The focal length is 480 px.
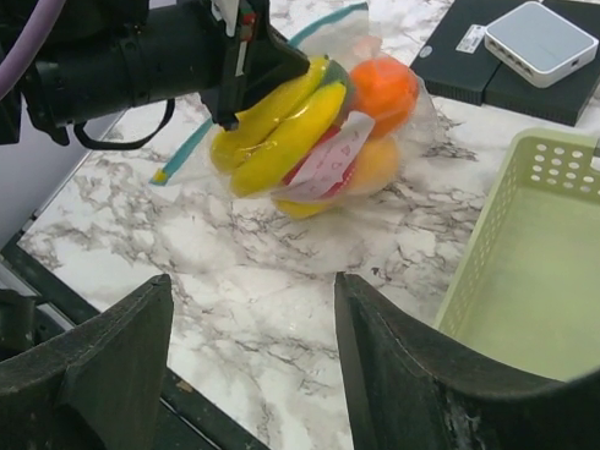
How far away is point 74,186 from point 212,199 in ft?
0.859

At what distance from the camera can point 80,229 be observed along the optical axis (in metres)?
0.688

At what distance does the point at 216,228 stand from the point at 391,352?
54.0 centimetres

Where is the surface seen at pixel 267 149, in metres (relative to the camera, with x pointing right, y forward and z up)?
(-0.027, 0.390, 0.061)

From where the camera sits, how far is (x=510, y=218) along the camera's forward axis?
0.499 m

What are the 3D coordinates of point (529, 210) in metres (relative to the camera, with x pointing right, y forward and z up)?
(0.232, 0.497, 0.014)

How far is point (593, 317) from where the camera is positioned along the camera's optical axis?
1.424ft

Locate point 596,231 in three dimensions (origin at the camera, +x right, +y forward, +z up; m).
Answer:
(0.283, 0.469, -0.006)

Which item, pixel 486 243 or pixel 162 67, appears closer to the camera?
pixel 162 67

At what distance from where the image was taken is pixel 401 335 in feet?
0.310

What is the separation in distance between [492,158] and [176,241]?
395 millimetres

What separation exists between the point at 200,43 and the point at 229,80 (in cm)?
2.9

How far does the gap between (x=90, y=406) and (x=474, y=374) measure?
2.51 inches

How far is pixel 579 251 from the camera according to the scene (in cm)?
46.4

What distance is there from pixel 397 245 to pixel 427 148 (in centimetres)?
13.0

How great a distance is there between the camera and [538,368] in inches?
16.84

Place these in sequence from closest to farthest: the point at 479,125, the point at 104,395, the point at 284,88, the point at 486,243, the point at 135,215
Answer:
1. the point at 104,395
2. the point at 284,88
3. the point at 486,243
4. the point at 479,125
5. the point at 135,215

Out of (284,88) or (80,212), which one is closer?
(284,88)

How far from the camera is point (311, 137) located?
0.389 m

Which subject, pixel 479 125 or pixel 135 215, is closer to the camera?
pixel 479 125

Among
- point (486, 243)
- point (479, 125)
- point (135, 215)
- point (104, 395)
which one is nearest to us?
point (104, 395)

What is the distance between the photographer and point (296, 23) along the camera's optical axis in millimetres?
762

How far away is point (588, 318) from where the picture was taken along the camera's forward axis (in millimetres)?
435
